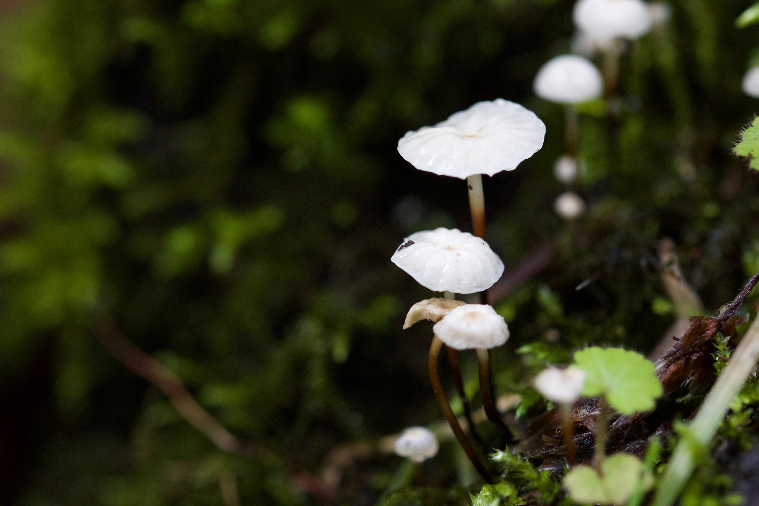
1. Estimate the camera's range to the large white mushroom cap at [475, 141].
6.3 cm
